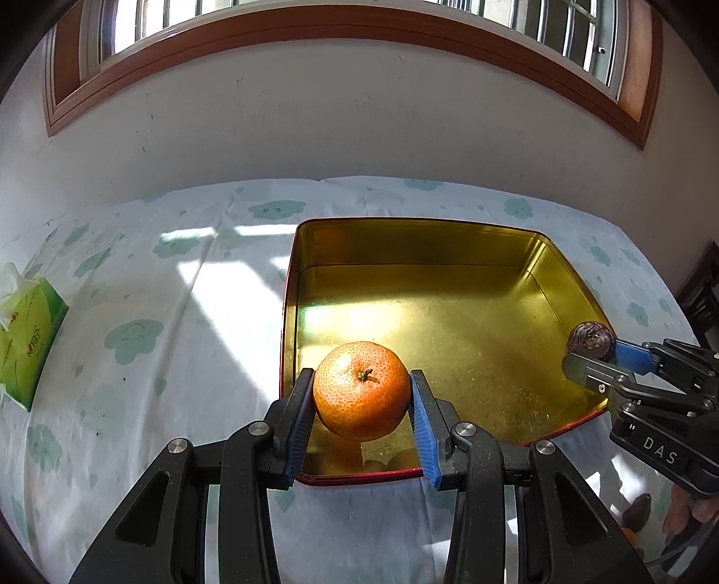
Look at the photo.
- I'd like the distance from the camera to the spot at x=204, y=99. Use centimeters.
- Around 32.8 centimeters
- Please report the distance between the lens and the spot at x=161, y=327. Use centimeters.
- Around 18.4 centimeters
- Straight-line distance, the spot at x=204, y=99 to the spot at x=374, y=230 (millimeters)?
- Around 436 millimeters
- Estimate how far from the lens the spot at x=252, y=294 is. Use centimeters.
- Around 21.4 centimeters
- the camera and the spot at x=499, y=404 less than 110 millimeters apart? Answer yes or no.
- No
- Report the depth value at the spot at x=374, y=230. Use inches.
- Around 8.2 inches
